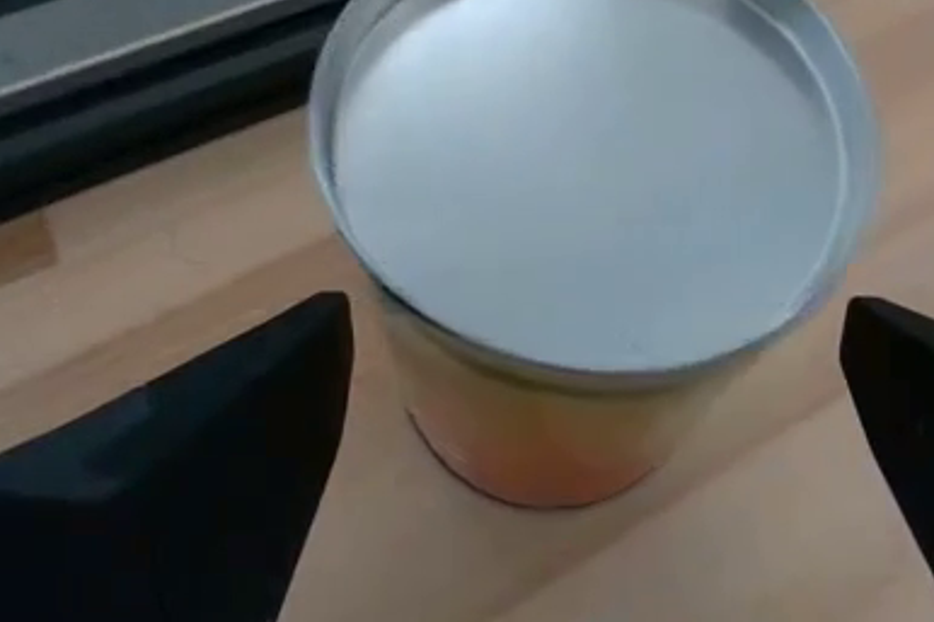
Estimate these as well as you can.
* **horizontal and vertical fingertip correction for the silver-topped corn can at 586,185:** left 0.005 m, then up 0.029 m
